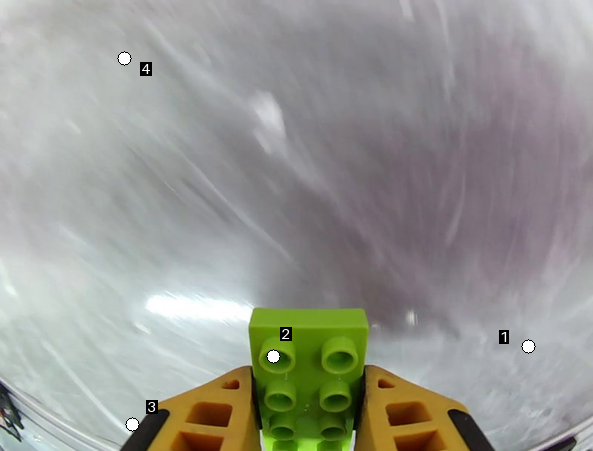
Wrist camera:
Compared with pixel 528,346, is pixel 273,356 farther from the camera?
no
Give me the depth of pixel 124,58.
around 0.111 meters
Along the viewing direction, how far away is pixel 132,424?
around 0.147 meters
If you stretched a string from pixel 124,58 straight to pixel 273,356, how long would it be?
around 0.143 meters
